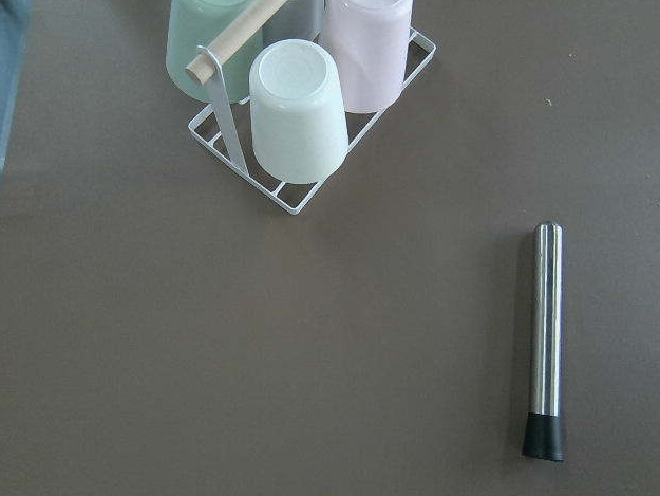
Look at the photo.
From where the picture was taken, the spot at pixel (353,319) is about 438 millimetres away.
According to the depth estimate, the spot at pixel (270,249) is 451 millimetres from the camera.
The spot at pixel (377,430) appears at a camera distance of 415 millimetres.
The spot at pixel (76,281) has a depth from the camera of 434 millimetres.
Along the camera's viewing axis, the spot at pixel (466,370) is 432 millimetres out.
